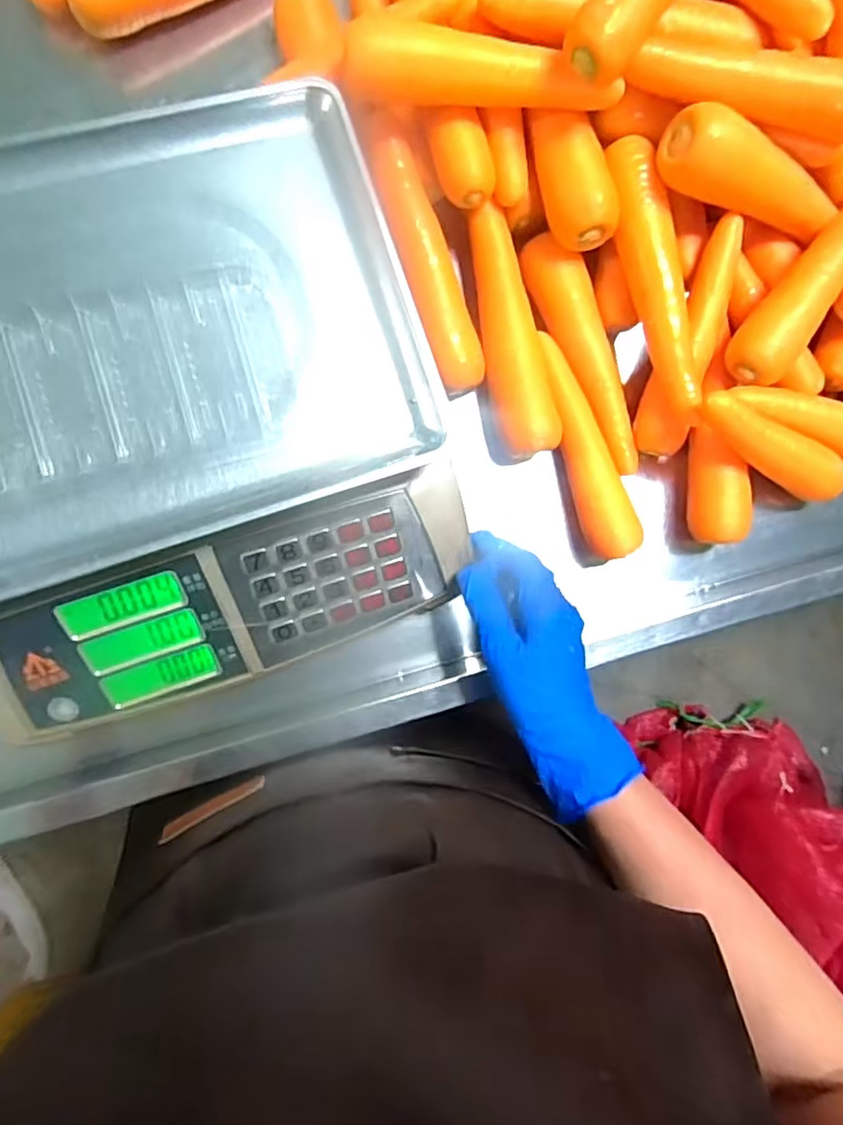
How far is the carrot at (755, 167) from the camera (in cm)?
47.1
